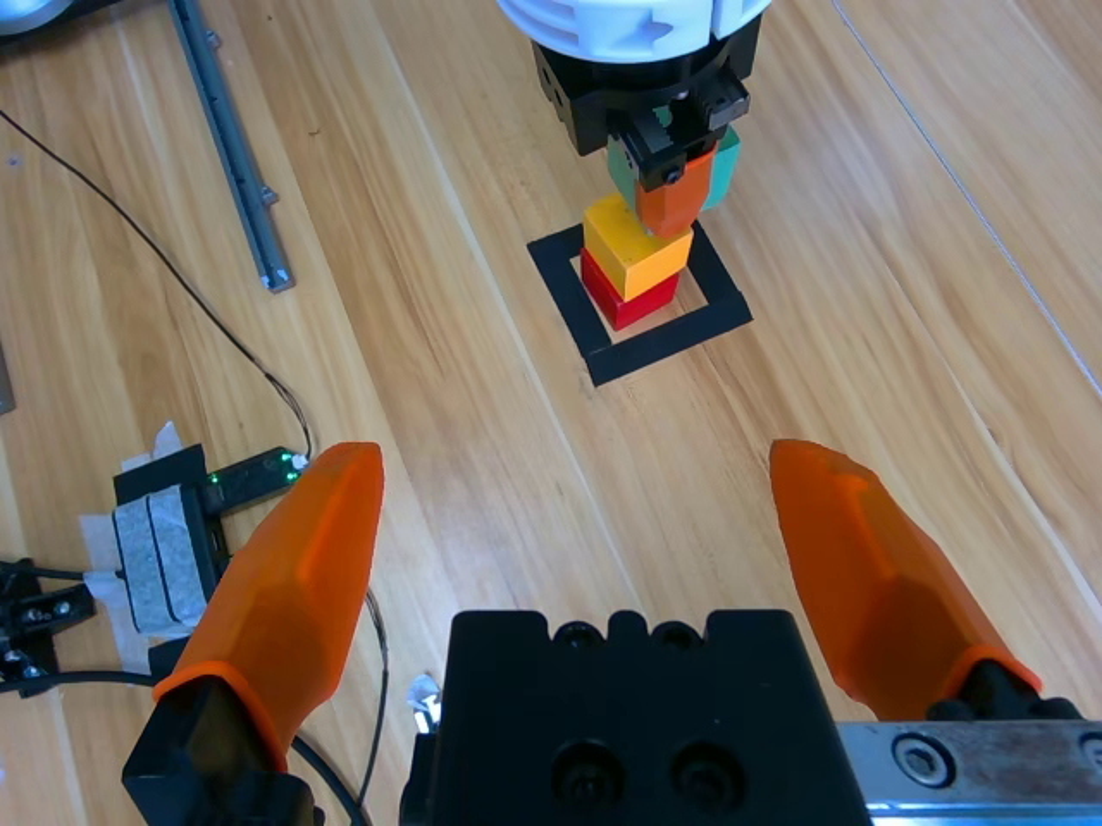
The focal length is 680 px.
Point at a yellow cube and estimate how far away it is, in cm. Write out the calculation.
Position in the image: (637, 258)
Edges: (608, 197), (667, 278)
Size in pixels = √((667 − 608)² + (278 − 197)²) = 100 px
Physical size ≈ 5.2 cm
Distance from the camera = focal length × physical size / size in pixels = 680 × 5.2 / 100 = 35.4 cm
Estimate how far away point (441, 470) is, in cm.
38.8
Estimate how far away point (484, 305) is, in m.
0.411
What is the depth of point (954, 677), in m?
0.089
